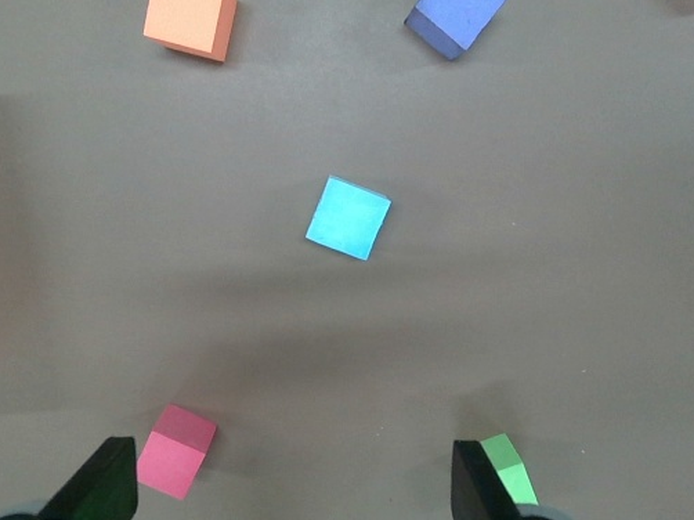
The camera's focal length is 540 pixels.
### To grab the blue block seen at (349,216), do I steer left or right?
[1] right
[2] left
[1] right

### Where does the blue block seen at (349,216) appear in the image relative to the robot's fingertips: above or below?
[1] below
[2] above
[2] above

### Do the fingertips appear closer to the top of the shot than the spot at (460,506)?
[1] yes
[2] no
[1] yes

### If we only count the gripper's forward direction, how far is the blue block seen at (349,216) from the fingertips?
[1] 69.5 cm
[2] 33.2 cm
[2] 33.2 cm

